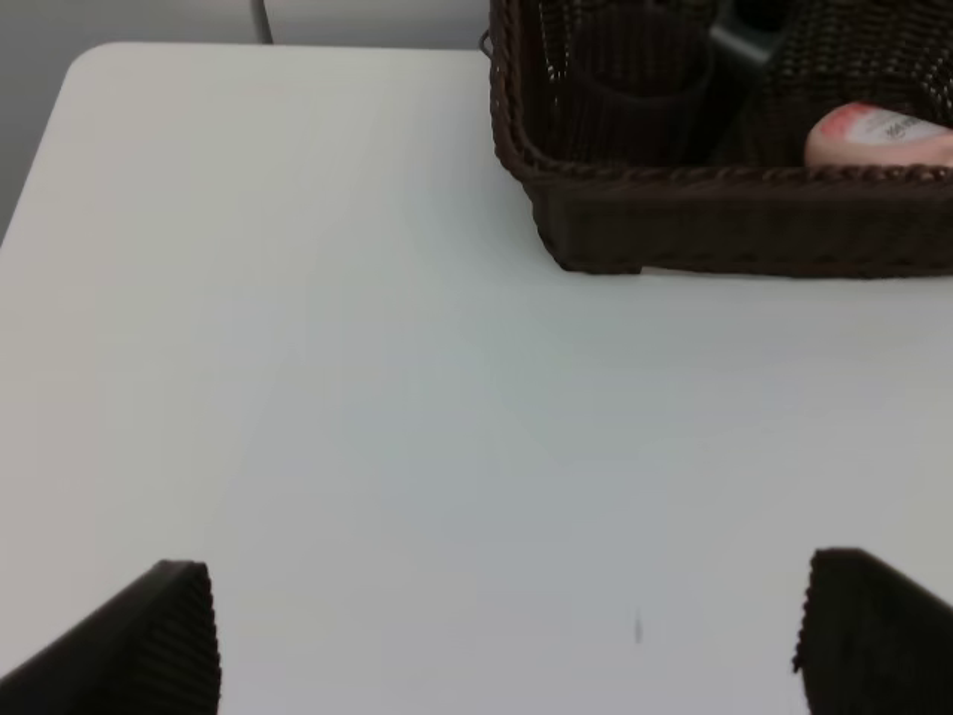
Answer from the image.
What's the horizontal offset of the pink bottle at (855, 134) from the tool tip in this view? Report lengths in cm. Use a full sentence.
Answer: Relative to the jaws, the side-to-side position of the pink bottle at (855, 134) is 19.6cm right.
